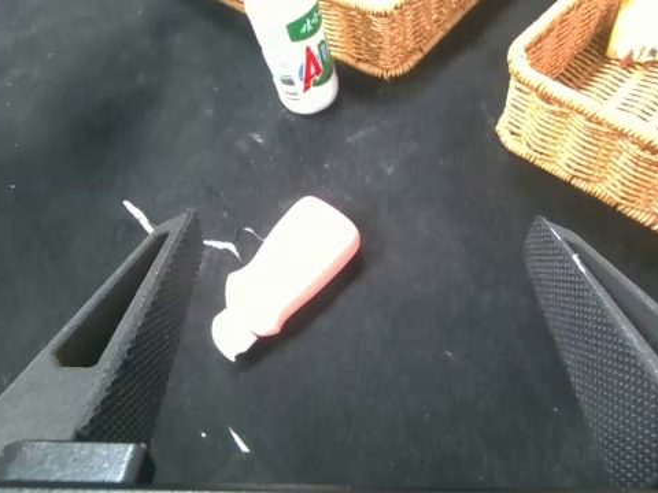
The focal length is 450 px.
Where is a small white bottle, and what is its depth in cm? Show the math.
Pixel: (307, 93)
Edge pixels: (266, 60), (327, 44)
Size in the image = sqrt((327 - 266)**2 + (60 - 44)**2) = 63 px
Real size ~ 4.7 cm
Distance = focal length * real size / size in the image = 450 * 4.7 / 63 = 33.6 cm
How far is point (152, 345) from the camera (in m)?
0.093
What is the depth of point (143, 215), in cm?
36.7
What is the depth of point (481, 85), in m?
0.351
